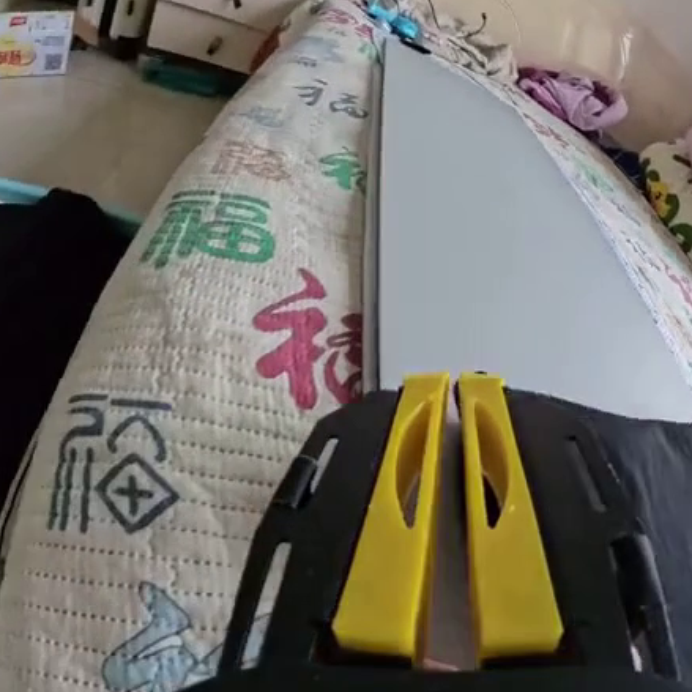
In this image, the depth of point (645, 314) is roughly 585 mm.
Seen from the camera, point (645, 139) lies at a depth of 1938 mm.
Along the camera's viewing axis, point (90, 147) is 1170 mm out.
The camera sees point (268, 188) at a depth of 412 mm.
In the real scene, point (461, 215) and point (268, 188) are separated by 225 mm, point to point.
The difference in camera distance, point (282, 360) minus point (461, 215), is -217 mm.
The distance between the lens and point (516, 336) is 382 mm.
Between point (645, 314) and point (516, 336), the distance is 374 mm.
